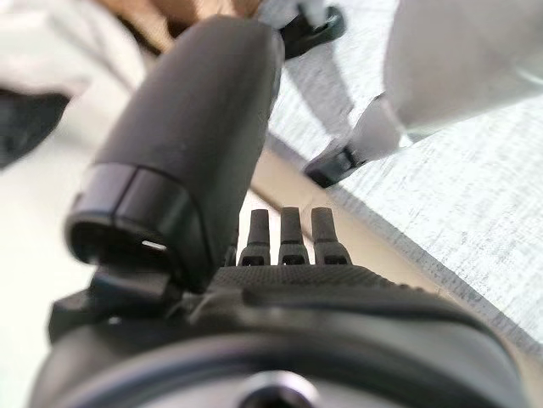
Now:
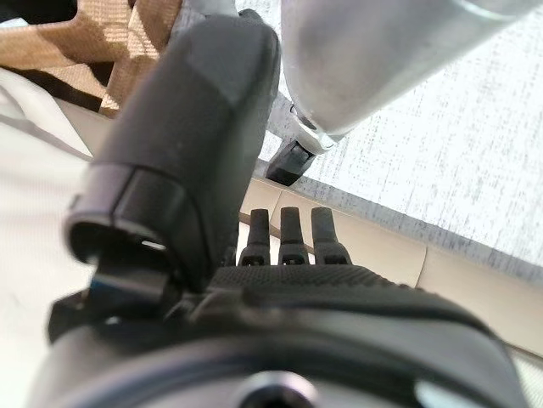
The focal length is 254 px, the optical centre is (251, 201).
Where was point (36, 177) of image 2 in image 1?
[112, 106]
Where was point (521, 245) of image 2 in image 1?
[530, 319]
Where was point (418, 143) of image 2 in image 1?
[464, 187]
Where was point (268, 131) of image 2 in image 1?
[320, 129]
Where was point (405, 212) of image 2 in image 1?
[427, 250]
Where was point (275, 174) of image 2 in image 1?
[312, 174]
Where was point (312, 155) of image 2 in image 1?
[354, 166]
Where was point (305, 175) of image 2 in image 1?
[340, 184]
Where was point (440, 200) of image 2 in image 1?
[466, 249]
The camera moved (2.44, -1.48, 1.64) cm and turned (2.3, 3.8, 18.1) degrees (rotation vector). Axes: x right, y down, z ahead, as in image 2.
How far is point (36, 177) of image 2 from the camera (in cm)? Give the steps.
Same point in image 1: (112, 106)
Lens distortion: small
With the camera's turn undone = (112, 106) rotated by (-2.3, -3.8, -18.1) degrees = (69, 165)
Shift in x = 69 - 36 = 33 px
Pixels from centre = 69 - 251 = -182 px
Depth = (focal length × move right - pixels from centre × move ahead) / shift = (254 × 2.44 - (-182) × 1.64) / 33 = (619.76 - (-298.48)) / 33 = 918.24 / 33 = 27.8 cm
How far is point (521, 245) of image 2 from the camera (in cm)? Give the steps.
Same point in image 1: (530, 319)
Lens distortion: small
With the camera's turn undone = (530, 319) rotated by (-2.3, -3.8, -18.1) degrees = (521, 237)
Shift in y = 237 - 245 = -8 px, too small to triangulate
Estimated depth ≈ 58.9 cm
